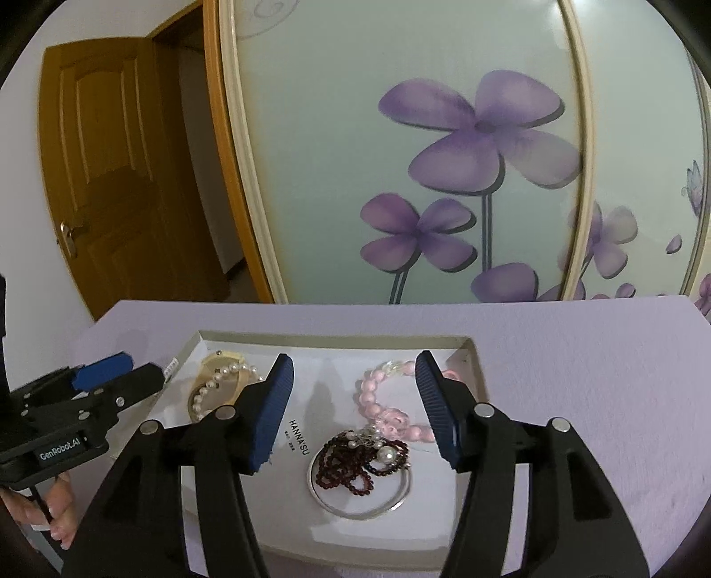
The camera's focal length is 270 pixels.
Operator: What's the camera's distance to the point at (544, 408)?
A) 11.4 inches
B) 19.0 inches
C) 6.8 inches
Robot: C
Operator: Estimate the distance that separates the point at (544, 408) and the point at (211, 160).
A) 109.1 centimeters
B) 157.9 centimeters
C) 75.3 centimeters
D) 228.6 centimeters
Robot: D
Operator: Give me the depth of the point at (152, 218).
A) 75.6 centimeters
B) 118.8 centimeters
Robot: B
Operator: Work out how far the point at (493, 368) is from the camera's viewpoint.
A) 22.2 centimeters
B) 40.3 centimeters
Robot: A
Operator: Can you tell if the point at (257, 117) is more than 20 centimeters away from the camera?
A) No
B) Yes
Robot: B
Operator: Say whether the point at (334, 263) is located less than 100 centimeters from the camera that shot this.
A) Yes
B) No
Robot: A
